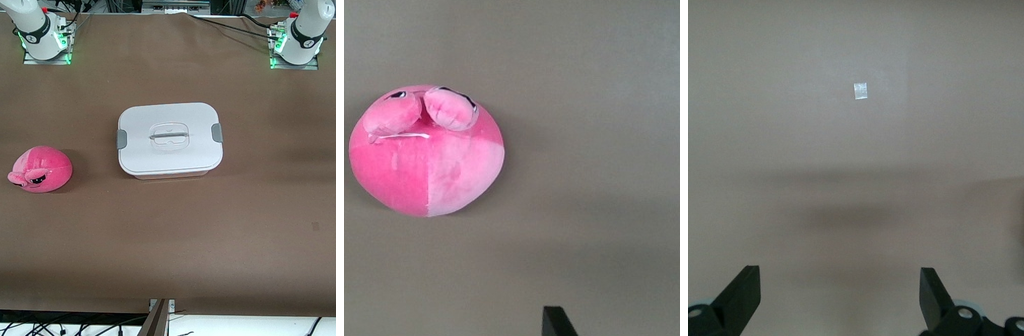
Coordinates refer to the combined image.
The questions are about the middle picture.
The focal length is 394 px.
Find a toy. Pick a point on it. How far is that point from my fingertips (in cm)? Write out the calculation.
Where the fingertips would meet: pixel (431, 315), depth ≈ 16.4 cm
Toy: pixel (427, 152), depth ≈ 40.6 cm
Forward = object depth - fingertip depth = 40.6 - 16.4 = 24.2 cm
Right of the fingertips ≈ -2.0 cm
Down from the fingertips ≈ -8.1 cm
Total distance = √(forward² + right² + down²) = √(24.2² + (-2.0)² + (-8.1)²) = 25.6 cm
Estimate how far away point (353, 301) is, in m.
0.60
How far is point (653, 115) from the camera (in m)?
0.54
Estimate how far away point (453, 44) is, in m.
0.52
